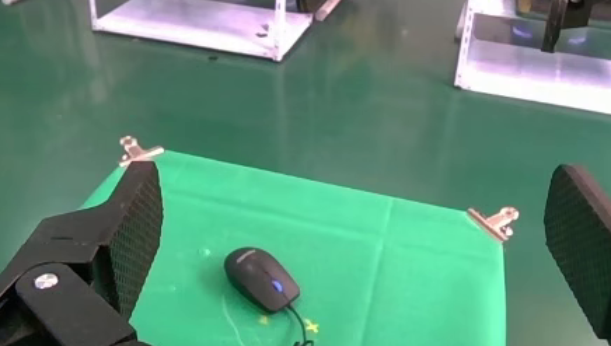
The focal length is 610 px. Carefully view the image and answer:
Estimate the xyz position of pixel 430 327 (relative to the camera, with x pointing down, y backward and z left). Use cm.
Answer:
(17.5, -69.6, -14.3)

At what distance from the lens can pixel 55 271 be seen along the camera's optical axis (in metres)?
0.109

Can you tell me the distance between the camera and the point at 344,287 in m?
0.739

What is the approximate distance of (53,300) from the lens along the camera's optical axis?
0.332 ft

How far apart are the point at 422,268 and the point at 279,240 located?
0.185m

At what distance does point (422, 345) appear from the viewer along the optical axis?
2.225 feet

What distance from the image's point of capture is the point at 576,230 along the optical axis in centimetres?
14.0

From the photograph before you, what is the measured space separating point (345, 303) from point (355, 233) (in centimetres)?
11.9

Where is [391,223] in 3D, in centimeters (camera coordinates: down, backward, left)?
(6.8, -82.9, -11.7)

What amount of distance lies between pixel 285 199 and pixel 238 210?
0.067m

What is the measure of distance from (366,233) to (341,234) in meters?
0.034

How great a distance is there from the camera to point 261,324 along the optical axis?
694 mm

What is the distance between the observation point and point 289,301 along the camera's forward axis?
2.295ft

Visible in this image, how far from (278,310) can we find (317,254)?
0.106m

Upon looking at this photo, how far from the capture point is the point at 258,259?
71.9 centimetres

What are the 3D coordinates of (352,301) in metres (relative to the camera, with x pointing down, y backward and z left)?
(0.151, -0.721, -0.055)

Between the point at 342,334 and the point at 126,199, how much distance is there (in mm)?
581

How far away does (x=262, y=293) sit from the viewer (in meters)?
0.700
